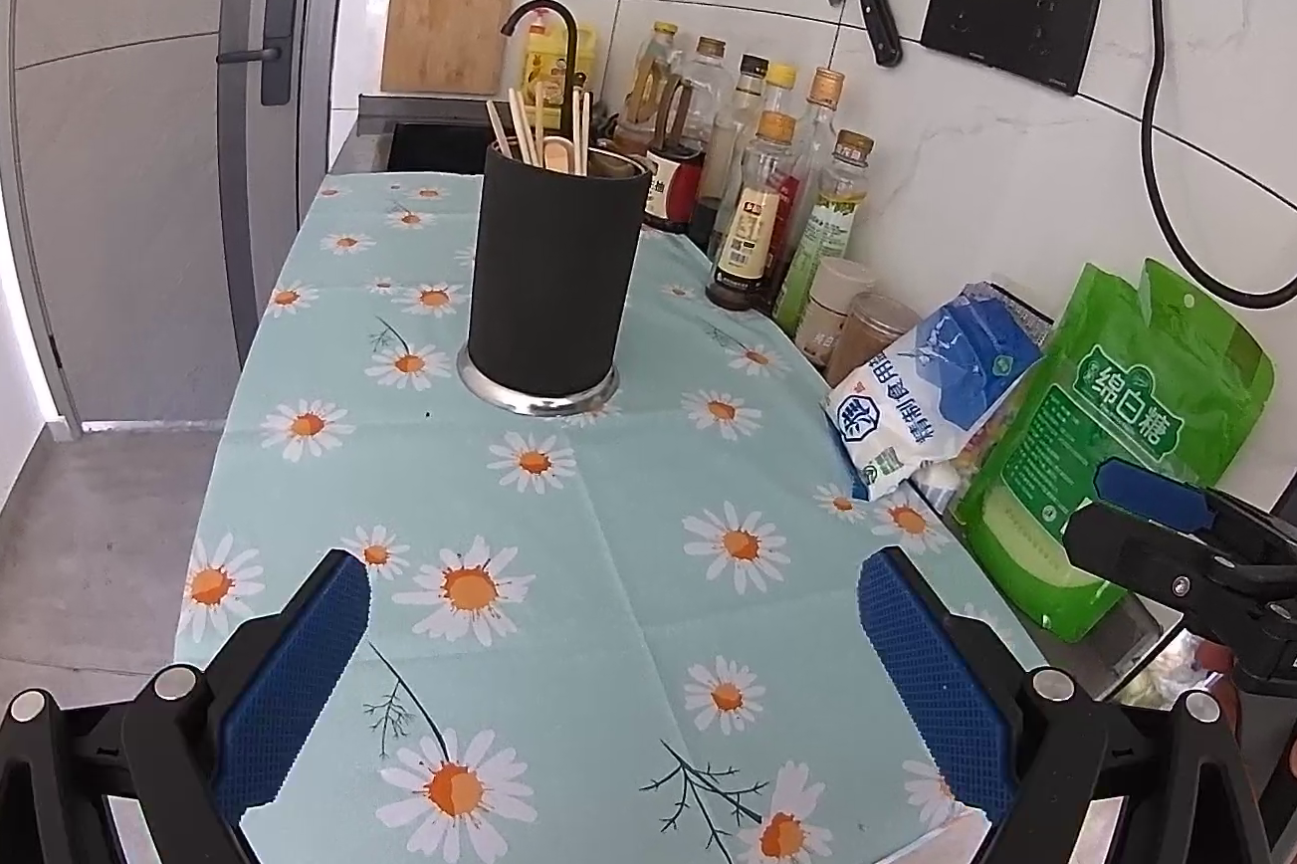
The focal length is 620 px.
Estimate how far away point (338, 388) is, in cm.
39.0
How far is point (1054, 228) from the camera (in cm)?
35.2
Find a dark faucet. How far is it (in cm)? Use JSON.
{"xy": [535, 4], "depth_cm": 95.1}
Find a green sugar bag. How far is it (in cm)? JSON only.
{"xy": [1149, 377], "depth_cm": 26.2}
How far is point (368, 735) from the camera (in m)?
0.21
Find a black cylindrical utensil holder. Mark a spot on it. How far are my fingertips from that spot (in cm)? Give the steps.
Where the fingertips would meet: at (617, 545), depth ≈ 13.1 cm
Black cylindrical utensil holder: at (556, 238), depth ≈ 35.0 cm
Ahead = object depth − fingertip depth = 35.0 − 13.1 = 21.9 cm
Right of the fingertips ≈ -3.6 cm
Down from the fingertips ≈ -12.0 cm
Total distance = √(ahead² + right² + down²) = √(21.9² + (-3.6)² + (-12.0)²) = 25.2 cm
